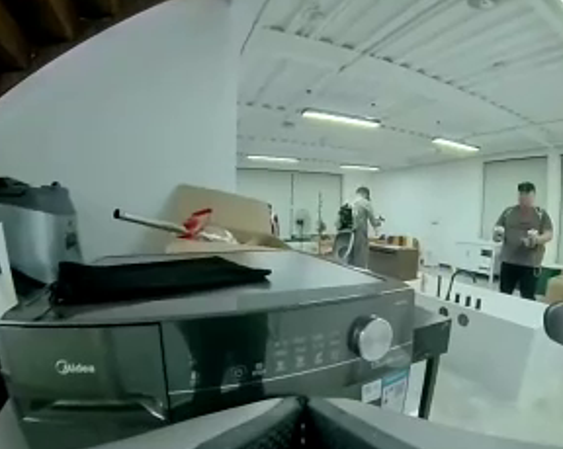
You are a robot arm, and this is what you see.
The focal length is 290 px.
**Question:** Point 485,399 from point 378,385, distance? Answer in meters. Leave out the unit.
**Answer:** 2.06

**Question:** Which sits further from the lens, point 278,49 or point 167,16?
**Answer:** point 278,49

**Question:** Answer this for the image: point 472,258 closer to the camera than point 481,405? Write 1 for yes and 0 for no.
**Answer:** 0

